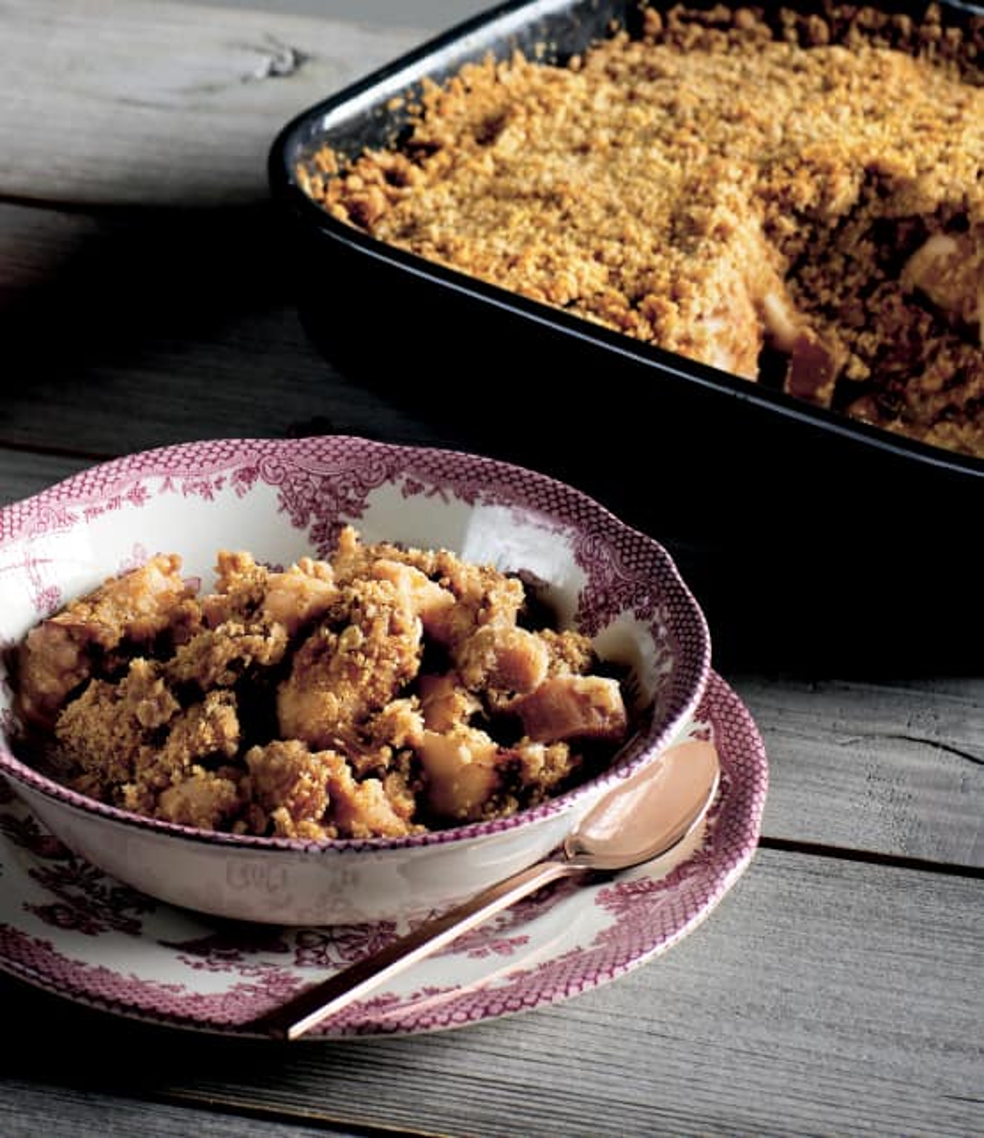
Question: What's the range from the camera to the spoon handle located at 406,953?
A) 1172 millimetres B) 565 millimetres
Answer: B) 565 millimetres

